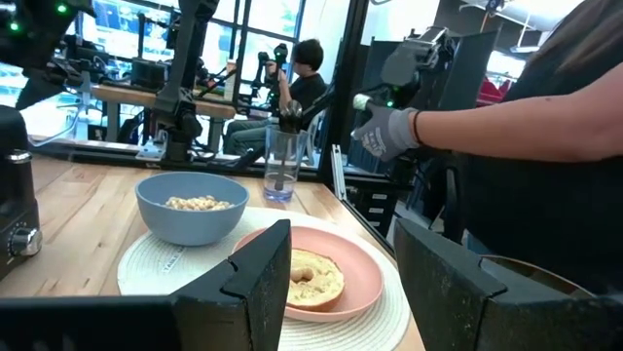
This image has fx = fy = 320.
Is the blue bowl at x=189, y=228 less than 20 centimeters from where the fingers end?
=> no
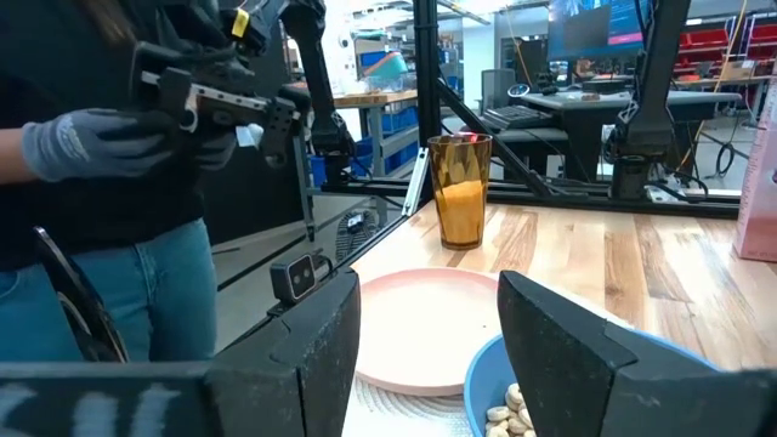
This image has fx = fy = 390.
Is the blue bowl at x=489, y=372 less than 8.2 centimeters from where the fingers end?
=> no
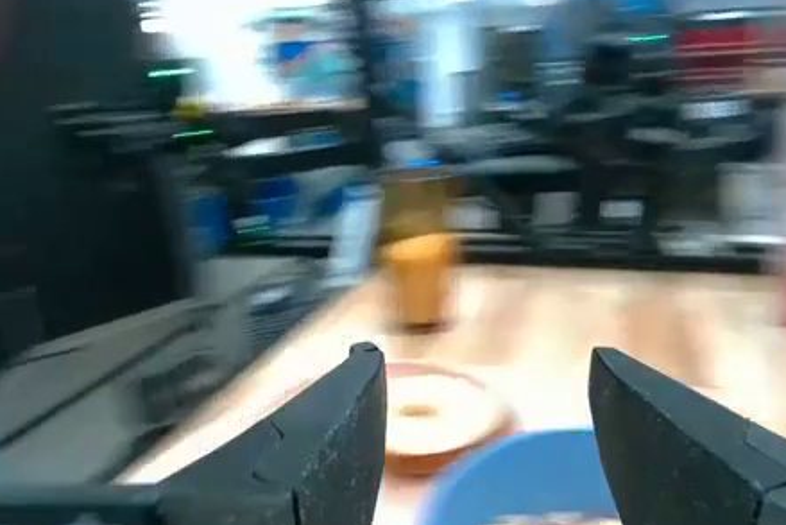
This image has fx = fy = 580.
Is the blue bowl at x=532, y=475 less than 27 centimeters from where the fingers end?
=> yes
